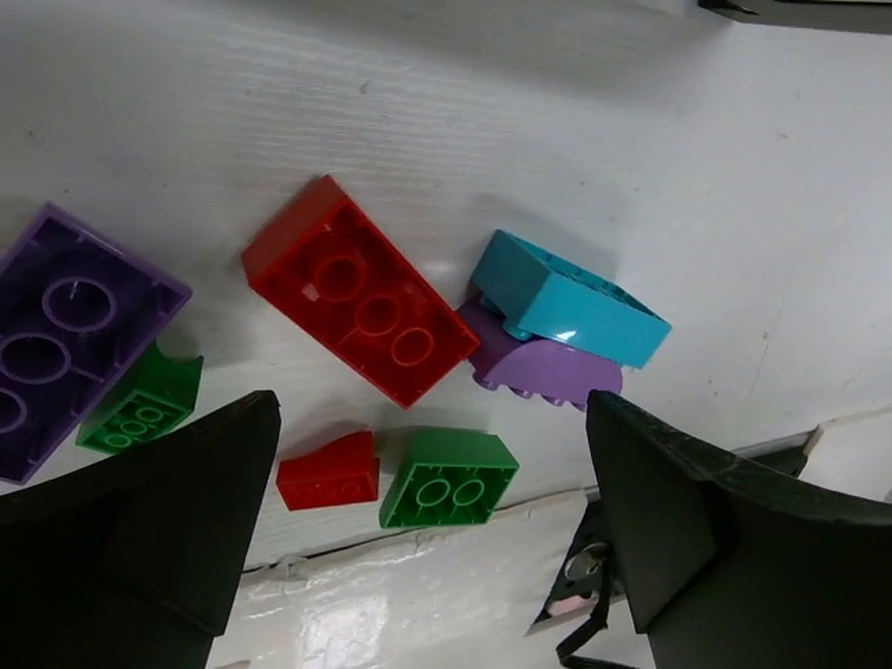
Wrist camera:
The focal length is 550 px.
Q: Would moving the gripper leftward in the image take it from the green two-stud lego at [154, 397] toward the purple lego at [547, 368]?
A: no
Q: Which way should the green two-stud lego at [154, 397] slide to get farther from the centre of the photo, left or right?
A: left
